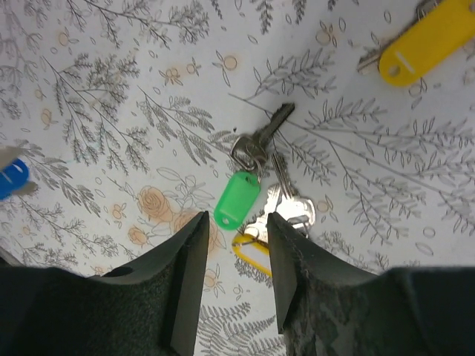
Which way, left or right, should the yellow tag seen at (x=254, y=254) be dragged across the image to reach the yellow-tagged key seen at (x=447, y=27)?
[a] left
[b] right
[b] right
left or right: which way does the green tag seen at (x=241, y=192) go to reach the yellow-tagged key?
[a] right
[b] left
[a] right
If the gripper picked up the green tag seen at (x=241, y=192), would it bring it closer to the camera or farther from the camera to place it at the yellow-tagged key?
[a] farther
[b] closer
[b] closer
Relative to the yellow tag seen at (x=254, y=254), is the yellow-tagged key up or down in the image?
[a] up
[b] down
[a] up
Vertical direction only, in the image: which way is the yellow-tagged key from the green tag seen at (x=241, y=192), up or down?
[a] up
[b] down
[a] up
